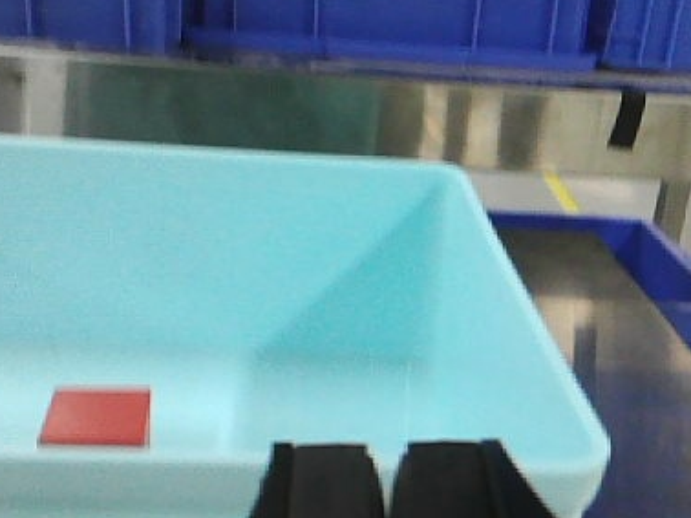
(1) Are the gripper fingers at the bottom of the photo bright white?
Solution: No, they're black.
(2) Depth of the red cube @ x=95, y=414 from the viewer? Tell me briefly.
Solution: From where the picture was taken, the red cube @ x=95, y=414 is about 33.2 cm away.
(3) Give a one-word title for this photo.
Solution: Tub
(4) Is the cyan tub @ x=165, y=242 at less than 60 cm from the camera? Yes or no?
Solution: yes
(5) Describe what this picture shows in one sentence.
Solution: A robot's dark gripper fingers are in front of a light blue plastic tub holding a red block, with darker blue bins in the background.
